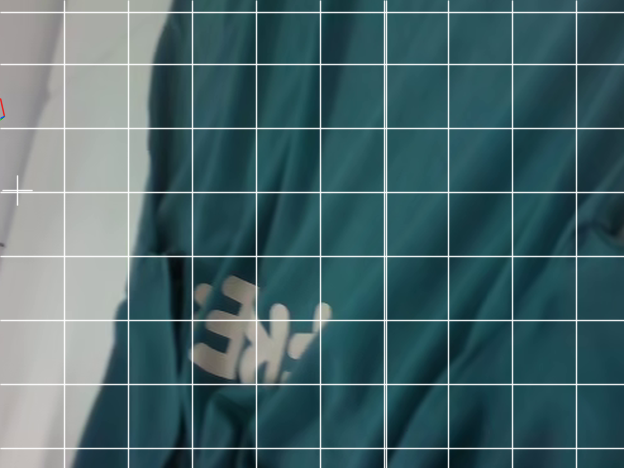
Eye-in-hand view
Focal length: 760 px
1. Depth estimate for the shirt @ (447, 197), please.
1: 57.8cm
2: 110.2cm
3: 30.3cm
3: 30.3cm
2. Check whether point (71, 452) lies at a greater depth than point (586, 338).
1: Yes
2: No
1: Yes
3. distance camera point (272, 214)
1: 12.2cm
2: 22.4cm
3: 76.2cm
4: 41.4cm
4: 41.4cm
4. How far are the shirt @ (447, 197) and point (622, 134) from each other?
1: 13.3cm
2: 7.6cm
2: 7.6cm
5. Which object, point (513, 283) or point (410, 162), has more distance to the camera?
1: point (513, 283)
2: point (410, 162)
2: point (410, 162)
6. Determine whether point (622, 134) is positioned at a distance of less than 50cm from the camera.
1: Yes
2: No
1: Yes
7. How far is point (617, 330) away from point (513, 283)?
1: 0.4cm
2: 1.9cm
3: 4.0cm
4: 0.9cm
3: 4.0cm
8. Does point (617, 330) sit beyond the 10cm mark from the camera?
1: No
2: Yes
2: Yes
